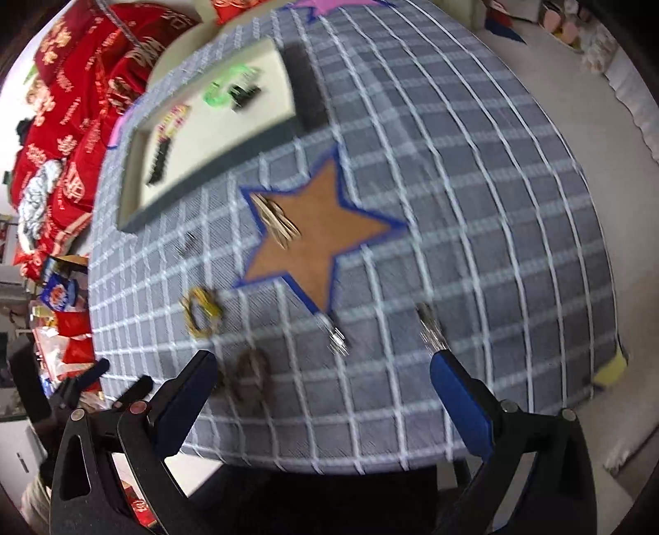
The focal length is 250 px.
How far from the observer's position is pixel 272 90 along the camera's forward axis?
0.796 feet

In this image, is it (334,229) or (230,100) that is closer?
(334,229)

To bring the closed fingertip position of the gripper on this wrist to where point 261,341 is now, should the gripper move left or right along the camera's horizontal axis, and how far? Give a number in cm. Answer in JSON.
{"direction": "left", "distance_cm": 5.6}

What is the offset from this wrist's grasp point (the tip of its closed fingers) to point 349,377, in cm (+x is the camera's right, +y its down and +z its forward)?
(2.1, 4.1, 6.5)

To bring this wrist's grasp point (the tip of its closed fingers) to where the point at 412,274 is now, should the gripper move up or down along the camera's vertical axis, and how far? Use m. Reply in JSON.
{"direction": "up", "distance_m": 0.041}

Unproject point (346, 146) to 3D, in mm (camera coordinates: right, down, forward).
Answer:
(21, -124, 209)

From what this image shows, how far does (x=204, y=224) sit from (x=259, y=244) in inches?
3.17

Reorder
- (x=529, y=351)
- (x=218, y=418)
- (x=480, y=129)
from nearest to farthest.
1. (x=529, y=351)
2. (x=480, y=129)
3. (x=218, y=418)

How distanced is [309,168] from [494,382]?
0.811 feet

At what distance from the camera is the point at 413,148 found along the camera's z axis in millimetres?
190

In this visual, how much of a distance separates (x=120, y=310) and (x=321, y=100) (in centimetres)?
40.5

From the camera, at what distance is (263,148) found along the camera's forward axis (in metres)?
0.23

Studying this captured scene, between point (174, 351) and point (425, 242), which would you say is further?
point (174, 351)

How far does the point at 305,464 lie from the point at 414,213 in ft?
0.80

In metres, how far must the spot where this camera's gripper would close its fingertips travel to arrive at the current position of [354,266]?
0.09

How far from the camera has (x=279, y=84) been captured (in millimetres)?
241

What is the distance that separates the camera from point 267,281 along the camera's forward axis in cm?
22.1

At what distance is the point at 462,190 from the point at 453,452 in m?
0.22

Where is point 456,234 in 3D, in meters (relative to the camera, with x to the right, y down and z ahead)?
(0.104, -0.036, 0.176)

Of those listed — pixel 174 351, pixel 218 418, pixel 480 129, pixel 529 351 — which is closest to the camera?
pixel 529 351

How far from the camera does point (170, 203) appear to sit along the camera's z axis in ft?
0.86

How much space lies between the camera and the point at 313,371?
0.20 m

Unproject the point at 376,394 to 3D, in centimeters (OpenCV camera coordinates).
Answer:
(4.3, 9.1, 18.6)

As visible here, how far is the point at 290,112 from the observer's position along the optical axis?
0.19m

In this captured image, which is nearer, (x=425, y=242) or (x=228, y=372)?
(x=425, y=242)

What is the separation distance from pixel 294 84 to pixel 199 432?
43.4cm

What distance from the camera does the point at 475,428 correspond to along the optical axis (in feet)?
0.20
